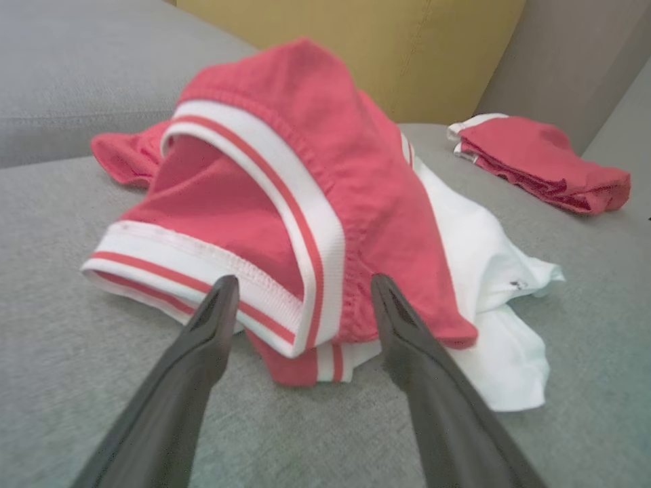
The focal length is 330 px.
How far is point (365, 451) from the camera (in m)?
0.112
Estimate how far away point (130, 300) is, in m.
0.138
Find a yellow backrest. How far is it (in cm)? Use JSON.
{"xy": [418, 48], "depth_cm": 54.5}
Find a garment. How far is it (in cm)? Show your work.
Pixel: (515, 146)
Edge pixels: (467, 120), (624, 203)
Size in the image = sqrt((624 - 467)^2 + (203 - 120)^2) = 178 px
Physical size ≈ 18.7 cm
Distance from the camera = focal length * physical size / size in the image = 330 * 18.7 / 178 = 34.7 cm
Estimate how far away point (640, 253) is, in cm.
28.3
